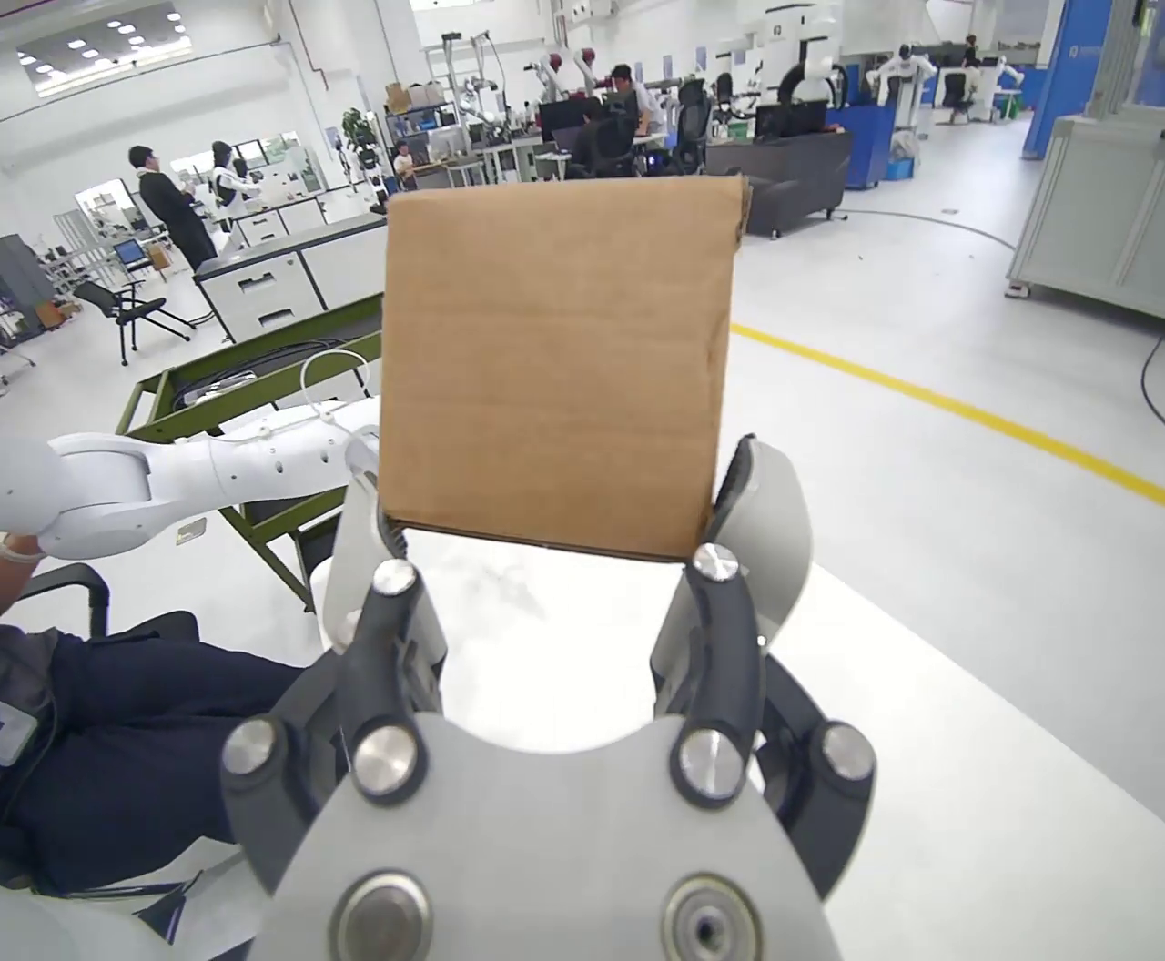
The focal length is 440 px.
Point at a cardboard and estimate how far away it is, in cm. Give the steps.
Position in the image: (556, 355)
Edges: (551, 544), (569, 182)
Size in pixels = sqrt((569 - 551)^2 + (544 - 182)^2) = 362 px
Actual size: about 7.6 cm
Depth = focal length * actual size / size in pixels = 440 * 7.6 / 362 = 9.2 cm
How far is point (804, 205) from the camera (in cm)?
292.3
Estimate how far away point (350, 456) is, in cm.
52.0
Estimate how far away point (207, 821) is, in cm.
56.7
